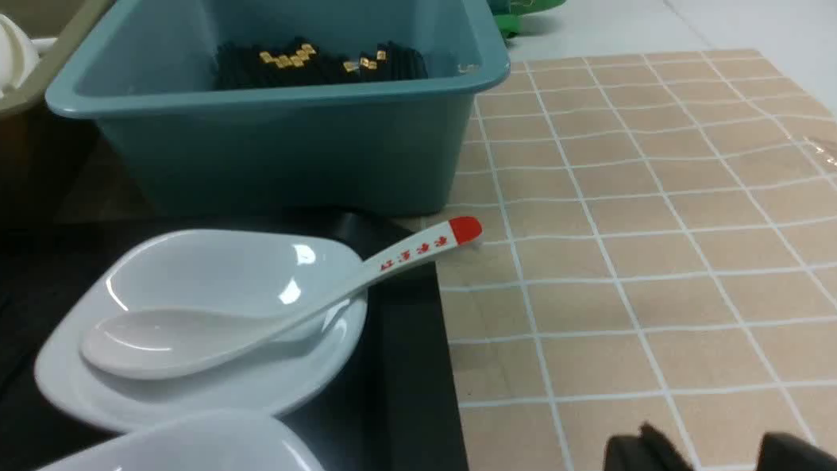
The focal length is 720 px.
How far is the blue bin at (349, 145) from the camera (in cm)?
33.4
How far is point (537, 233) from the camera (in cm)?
39.8
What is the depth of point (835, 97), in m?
0.515
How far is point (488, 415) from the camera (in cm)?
29.6
